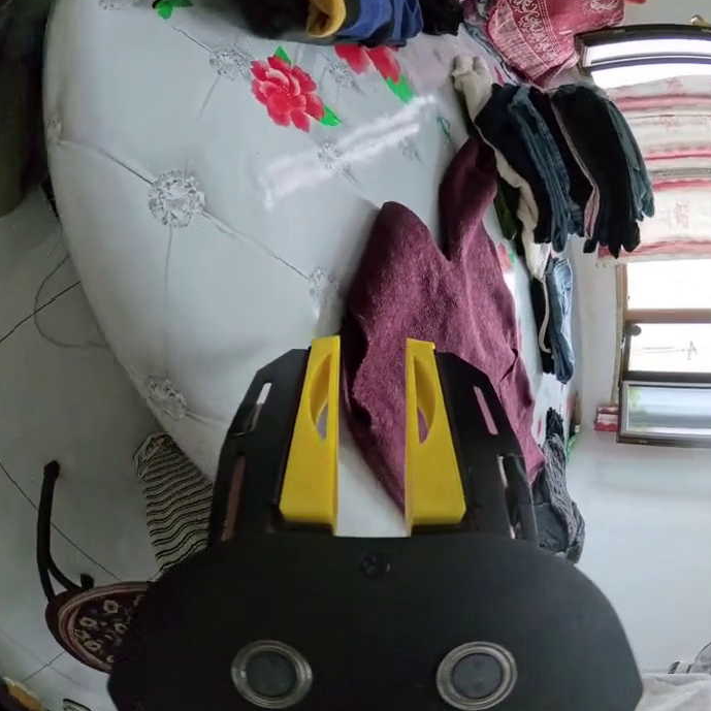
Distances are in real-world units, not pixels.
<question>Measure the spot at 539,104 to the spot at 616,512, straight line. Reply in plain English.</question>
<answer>Roughly 2.442 m in a straight line.</answer>
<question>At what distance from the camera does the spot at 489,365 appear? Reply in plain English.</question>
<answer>Its depth is about 0.453 m.</answer>
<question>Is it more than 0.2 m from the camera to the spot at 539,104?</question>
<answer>yes</answer>
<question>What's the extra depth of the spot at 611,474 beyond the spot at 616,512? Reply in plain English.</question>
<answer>Roughly 0.230 m farther from the camera.</answer>
